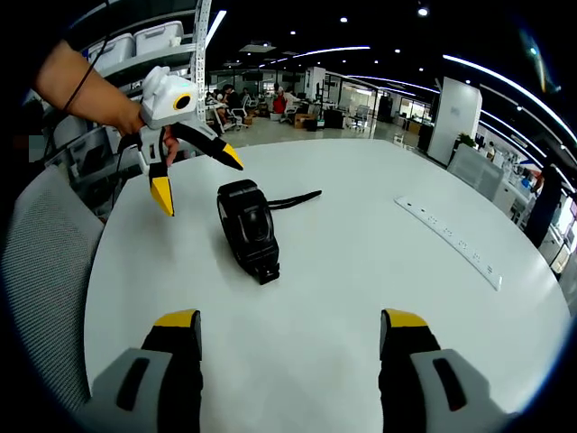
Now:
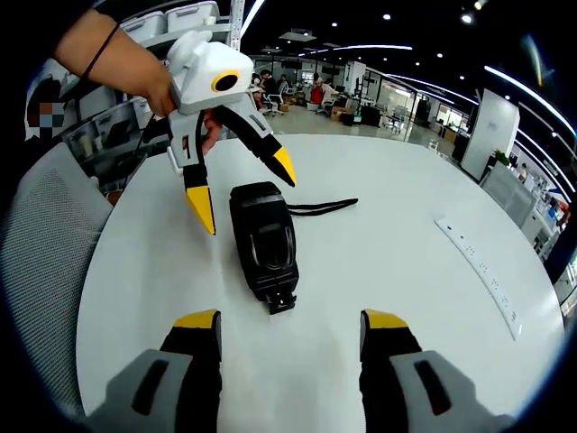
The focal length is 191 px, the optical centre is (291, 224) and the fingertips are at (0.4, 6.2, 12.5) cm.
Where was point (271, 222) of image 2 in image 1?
[253, 205]
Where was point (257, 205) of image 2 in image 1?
[241, 194]
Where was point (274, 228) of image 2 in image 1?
[255, 208]
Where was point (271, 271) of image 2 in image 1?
[257, 243]
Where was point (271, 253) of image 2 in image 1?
[255, 226]
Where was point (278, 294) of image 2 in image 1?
[264, 266]
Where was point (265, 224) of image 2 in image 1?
[248, 206]
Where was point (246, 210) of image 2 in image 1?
[233, 198]
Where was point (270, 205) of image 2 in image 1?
[251, 193]
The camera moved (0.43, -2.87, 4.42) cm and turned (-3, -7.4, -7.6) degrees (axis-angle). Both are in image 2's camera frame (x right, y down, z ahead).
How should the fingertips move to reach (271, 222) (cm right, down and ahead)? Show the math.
In image 1: (253, 205)
Lens distortion: small
Without the rotation = (253, 205) rotated by (3, 7.4, 7.6) degrees = (281, 192)
Parallax in y = 192 - 222 = -30 px
Pixels from centre = 192 - 224 = -32 px
Depth = (focal length · move down - pixels from centre · move ahead) / parallax = (191 · (-2.87) - (-32) · 4.42) / (-30) = (-548.17 - (-141.44)) / (-30) = -406.73 / (-30) = 13.6 cm
Right of the camera = (x - centre x) · depth / focal length = (271 - 291) · 13.6 / 191 = -1.4 cm
Down from the camera = (y - centre y) · depth / focal length = (222 - 224) · 13.6 / 191 = -0.1 cm
Offset = (right, down, depth) - fingertips = (-1.4, -0.1, 13.6) - (0.4, 6.2, 12.5) = (-1.8, -6.3, 1.1) cm
Between the fingers? no
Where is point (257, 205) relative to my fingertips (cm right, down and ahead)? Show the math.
In image 1: (241, 194)
Lens distortion: small
Without the rotation = (241, 194) rotated by (3, 7.4, 7.6) degrees = (271, 180)
Parallax in y = 180 - 205 = -25 px
Pixels from centre = 180 - 224 = -44 px
Depth = (focal length · move down - pixels from centre · move ahead) / parallax = (191 · (-2.87) - (-44) · 4.42) / (-25) = (-548.17 - (-194.48)) / (-25) = -353.69 / (-25) = 14.1 cm
Right of the camera = (x - centre x) · depth / focal length = (257 - 291) · 14.1 / 191 = -2.5 cm
Down from the camera = (y - centre y) · depth / focal length = (205 - 224) · 14.1 / 191 = -1.4 cm
Offset = (right, down, depth) - fingertips = (-2.5, -1.4, 14.1) - (0.4, 6.2, 12.5) = (-2.9, -7.6, 1.6) cm
Between the fingers? no
